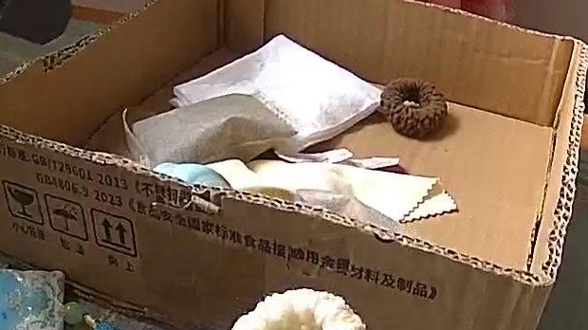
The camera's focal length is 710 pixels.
From the viewpoint of someone looking back toward the camera, is the cream scrunchie @ (287, 320) left of the brown scrunchie @ (414, 105)?
Answer:
no
If they were matching objects, which would take up more pixels in this wrist-camera shot, the cream scrunchie @ (287, 320) or the brown scrunchie @ (414, 105)?
Answer:
the cream scrunchie
A helper must lay a rope straight from the camera to one object. Which requires the shortest rope, the cream scrunchie @ (287, 320) or the brown scrunchie @ (414, 105)?
Answer:
the cream scrunchie
If a robot misplaced the brown scrunchie @ (414, 105) onto the cream scrunchie @ (287, 320)'s location, which direction in the image fixes it, left or right?
Answer:
right
